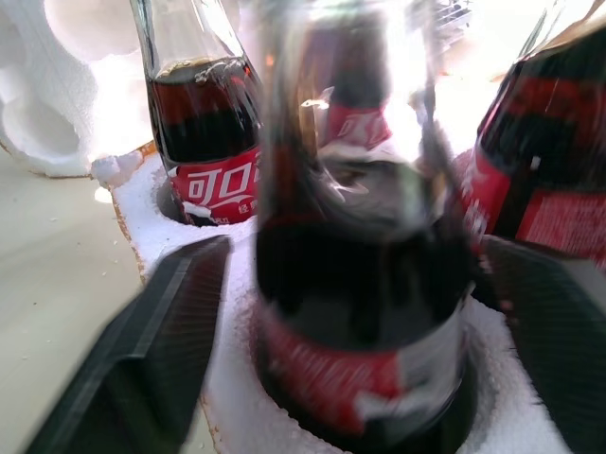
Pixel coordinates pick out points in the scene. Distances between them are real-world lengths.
> How far off is pixel (586, 279) from pixel (322, 333)? Tell me briefly.
Looks like 4.8 centimeters.
> How far away does pixel (502, 260) sit from the point where this was shot? Tell me briefly.
It's roughly 8.3 centimeters from the lens.
> What's the camera's distance to pixel (586, 279)? Tell me briefly.
Around 6.5 centimeters.
> Find the depth of pixel (322, 333). Tell me briefly.
7.3 centimeters.
> Distance from pixel (502, 260) to pixel (155, 318)? Tell me briefly.
I get 7.3 centimeters.
> delta depth pixel (271, 385) vs pixel (155, 318)? Tell me briefly.
It's 3.2 centimeters farther away.
